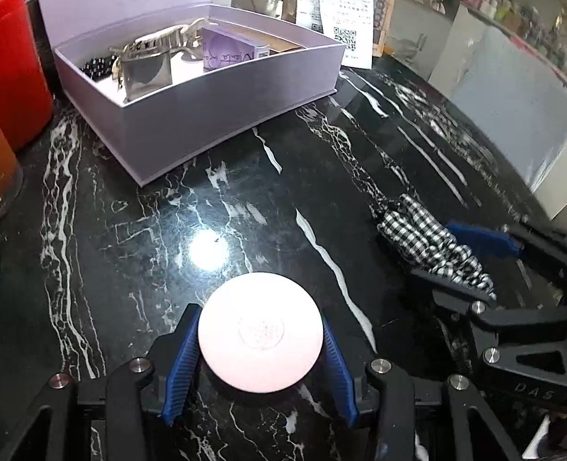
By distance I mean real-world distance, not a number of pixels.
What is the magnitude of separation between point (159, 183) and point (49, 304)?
0.335ft

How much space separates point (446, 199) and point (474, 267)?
96 millimetres

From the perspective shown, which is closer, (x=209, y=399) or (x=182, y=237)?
(x=209, y=399)

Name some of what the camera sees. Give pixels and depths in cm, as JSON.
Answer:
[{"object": "black marble table", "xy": [149, 249], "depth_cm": 13.8}, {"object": "purple carton", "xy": [229, 50], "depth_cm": 21.5}, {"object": "metal lighter", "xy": [147, 73], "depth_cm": 19.1}, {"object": "round pink compact", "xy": [260, 333], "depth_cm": 10.1}]

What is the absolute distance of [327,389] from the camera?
0.115 meters

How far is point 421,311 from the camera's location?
0.479 feet

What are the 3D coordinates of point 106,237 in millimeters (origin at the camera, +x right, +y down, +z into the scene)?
(-101, 3, 137)

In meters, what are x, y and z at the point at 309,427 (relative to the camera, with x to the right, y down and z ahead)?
(0.014, 0.089, 0.103)

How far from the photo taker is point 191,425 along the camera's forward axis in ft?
0.310

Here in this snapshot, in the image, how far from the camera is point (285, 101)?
8.62 inches

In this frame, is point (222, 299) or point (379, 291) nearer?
point (222, 299)

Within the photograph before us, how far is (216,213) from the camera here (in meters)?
0.159

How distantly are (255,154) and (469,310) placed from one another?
165 mm

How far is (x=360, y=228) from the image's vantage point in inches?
6.74

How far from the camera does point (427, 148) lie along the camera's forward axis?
0.813 ft

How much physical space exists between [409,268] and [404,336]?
41 millimetres

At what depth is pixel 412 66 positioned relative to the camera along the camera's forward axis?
171.2 cm
